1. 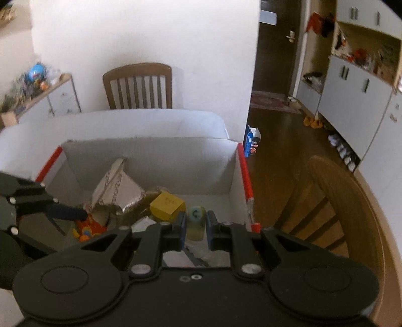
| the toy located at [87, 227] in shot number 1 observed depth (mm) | 183 |
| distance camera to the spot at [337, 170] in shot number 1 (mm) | 328 |
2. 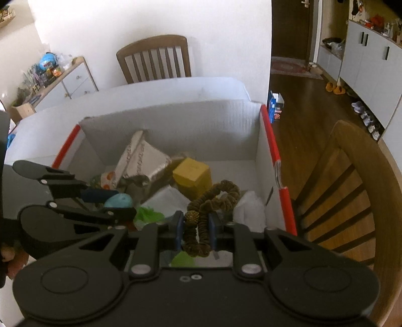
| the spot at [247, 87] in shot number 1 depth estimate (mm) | 1143 |
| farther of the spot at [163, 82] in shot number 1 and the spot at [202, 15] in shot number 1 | spot at [163, 82] in shot number 1 |
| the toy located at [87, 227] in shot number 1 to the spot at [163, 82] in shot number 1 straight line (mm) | 1092 |
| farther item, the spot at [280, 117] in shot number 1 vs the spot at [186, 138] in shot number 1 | spot at [280, 117] in shot number 1 |
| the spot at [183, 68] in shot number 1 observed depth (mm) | 1061 |
